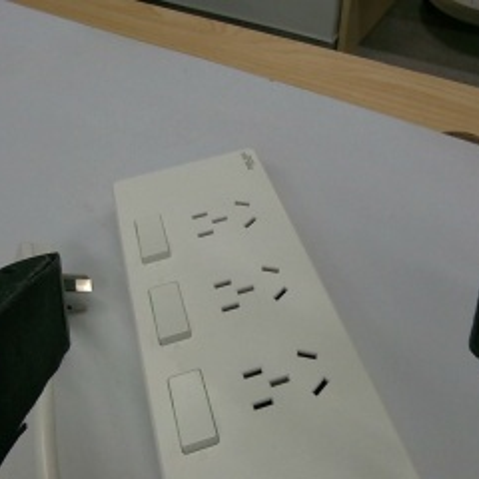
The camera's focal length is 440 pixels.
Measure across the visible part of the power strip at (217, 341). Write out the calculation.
True size ≈ 8.4 cm
Endpoints: (143, 360), (337, 312)
Size in the image = √((337 - 143)² + (360 - 312)²) = 200 px
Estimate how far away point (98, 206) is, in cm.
26.9
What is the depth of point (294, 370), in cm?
17.1
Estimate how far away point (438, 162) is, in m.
0.27
